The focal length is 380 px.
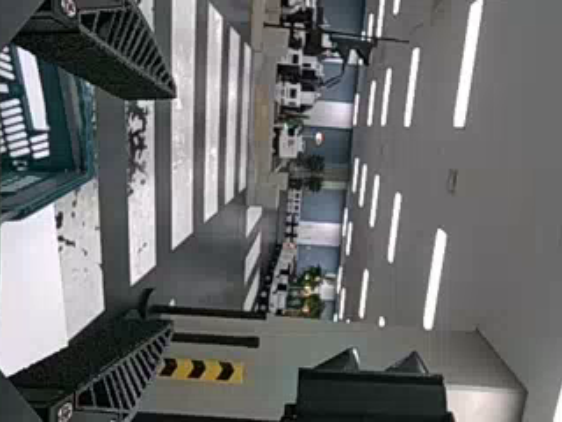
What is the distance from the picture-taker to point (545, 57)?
8.024 ft

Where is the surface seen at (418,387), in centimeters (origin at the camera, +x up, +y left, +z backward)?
(-84.8, -66.1, -176.4)

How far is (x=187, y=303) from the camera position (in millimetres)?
3867

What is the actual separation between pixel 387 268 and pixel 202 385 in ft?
16.138

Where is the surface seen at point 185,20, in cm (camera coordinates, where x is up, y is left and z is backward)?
(157.6, 78.2, -320.9)

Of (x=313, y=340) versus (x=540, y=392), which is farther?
(x=313, y=340)

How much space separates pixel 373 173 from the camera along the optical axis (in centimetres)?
913.6

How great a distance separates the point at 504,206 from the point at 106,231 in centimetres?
282.2

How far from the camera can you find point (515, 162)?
2732 millimetres

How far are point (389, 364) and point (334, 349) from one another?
0.416 metres

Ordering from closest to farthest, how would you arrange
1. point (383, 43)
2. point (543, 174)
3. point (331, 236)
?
1. point (543, 174)
2. point (383, 43)
3. point (331, 236)

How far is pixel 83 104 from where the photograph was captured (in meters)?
0.444

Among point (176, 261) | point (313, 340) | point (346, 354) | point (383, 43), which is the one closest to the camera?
point (346, 354)

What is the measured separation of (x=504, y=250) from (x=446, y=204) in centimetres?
138.4

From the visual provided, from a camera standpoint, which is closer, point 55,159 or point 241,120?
point 55,159

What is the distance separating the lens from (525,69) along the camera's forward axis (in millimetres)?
2687

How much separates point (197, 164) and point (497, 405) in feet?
10.521

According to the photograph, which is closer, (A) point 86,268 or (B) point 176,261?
(A) point 86,268

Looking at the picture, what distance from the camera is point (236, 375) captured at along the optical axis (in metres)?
2.542

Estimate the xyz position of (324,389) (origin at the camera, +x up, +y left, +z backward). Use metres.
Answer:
(-0.850, -0.207, -1.799)

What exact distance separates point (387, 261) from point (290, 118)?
4801 mm

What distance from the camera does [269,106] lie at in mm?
7031

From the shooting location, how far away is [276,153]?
9165 millimetres
